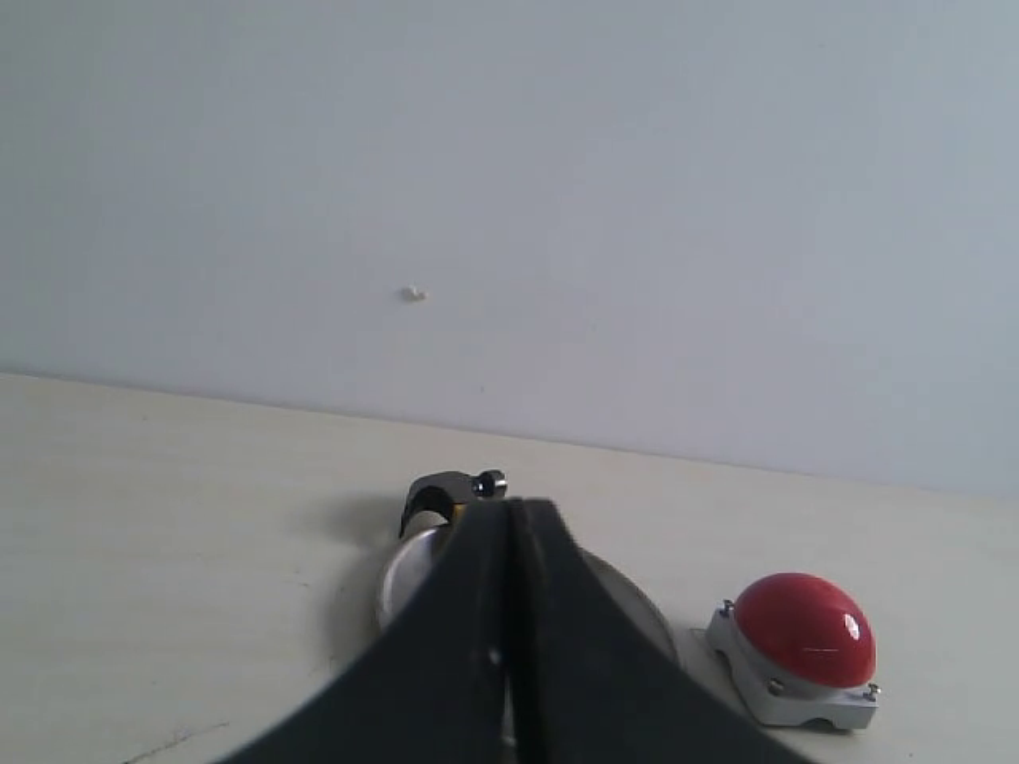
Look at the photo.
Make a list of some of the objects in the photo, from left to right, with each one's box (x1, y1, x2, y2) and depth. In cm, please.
1. metal bowl: [376, 525, 678, 745]; 52.0 cm
2. red push button: [734, 573, 876, 688]; 49.6 cm

